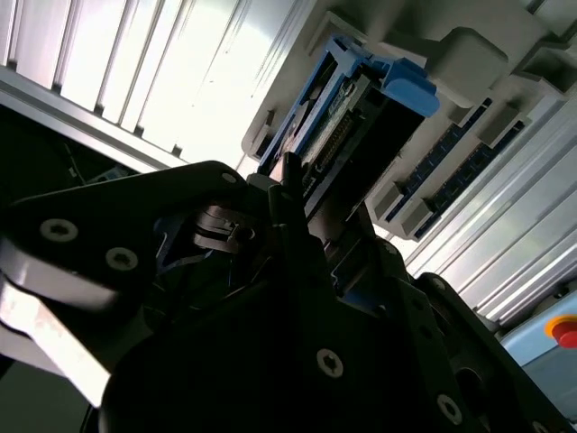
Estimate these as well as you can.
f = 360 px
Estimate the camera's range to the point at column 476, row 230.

The point at column 476, row 230 sits about 38.4 centimetres away.

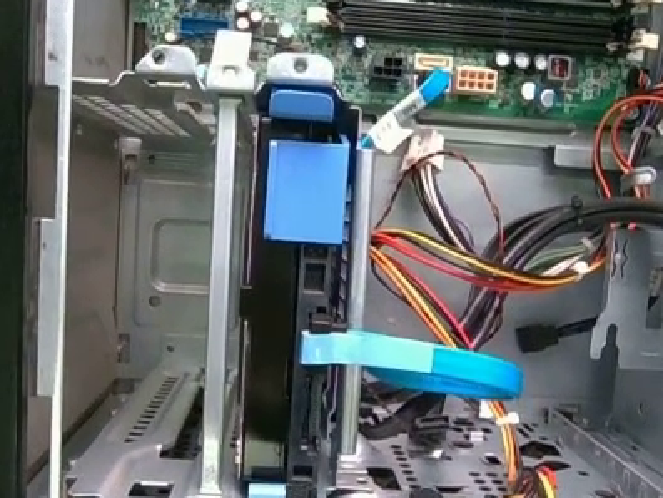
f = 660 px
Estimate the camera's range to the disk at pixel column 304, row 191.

The disk at pixel column 304, row 191 sits about 17.4 centimetres away.

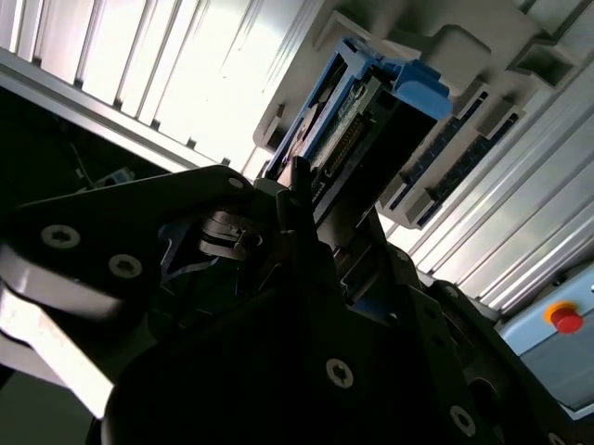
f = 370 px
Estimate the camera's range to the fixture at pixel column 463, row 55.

The fixture at pixel column 463, row 55 sits about 19.6 centimetres away.

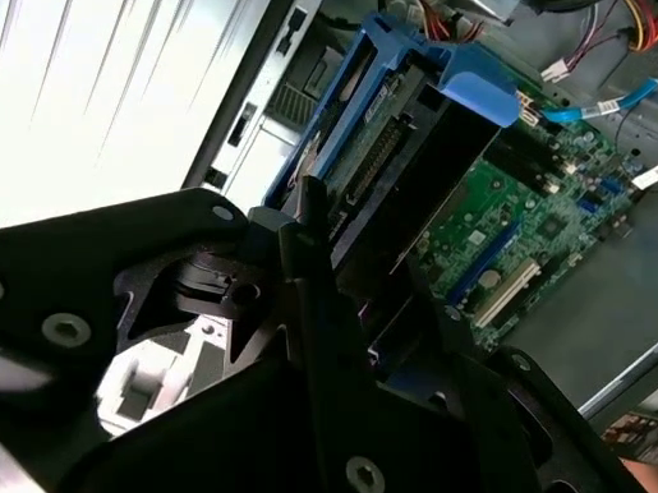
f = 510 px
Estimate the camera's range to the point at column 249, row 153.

The point at column 249, row 153 sits about 29.6 centimetres away.

